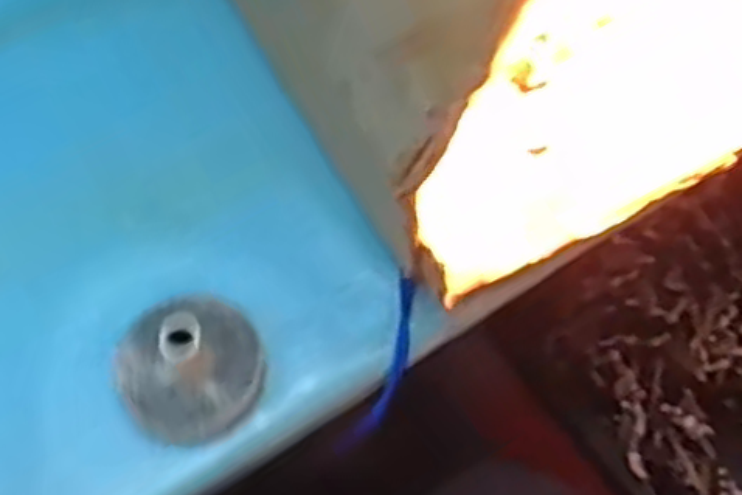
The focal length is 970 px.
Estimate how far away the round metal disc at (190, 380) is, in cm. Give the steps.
Edges: (114, 371), (267, 371)
Physical size ≈ 8.3 cm
Size in the image = 267 - 114 = 153 px
Distance from the camera = focal length * physical size / size in the image = 970 * 8.3 / 153 = 52.6 cm
